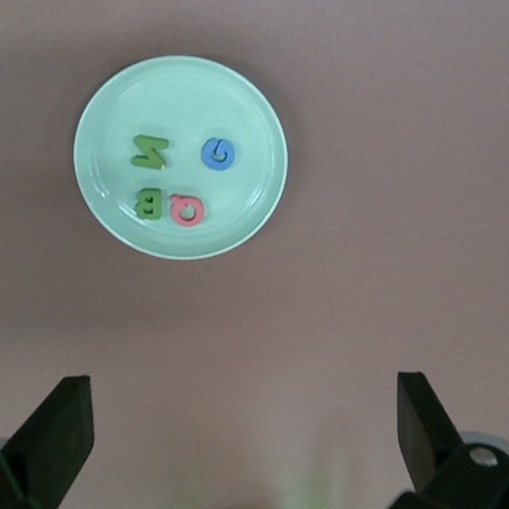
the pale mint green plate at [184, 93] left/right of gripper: left
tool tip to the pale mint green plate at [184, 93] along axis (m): 0.34
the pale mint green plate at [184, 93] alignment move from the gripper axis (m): left 0.07, then up 0.12
